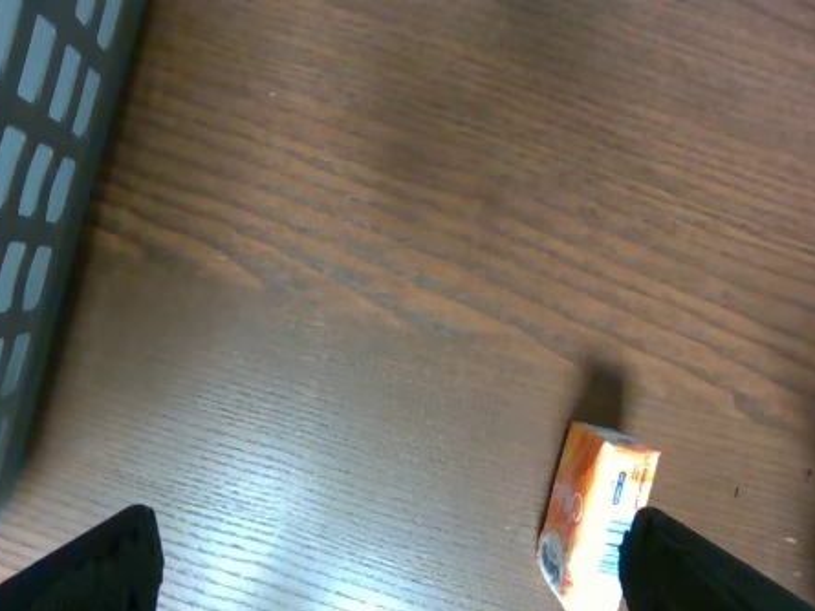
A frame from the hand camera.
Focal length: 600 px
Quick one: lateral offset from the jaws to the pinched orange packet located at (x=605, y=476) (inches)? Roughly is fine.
My estimate is 4 in right.
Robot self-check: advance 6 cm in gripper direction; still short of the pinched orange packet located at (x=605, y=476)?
Yes.
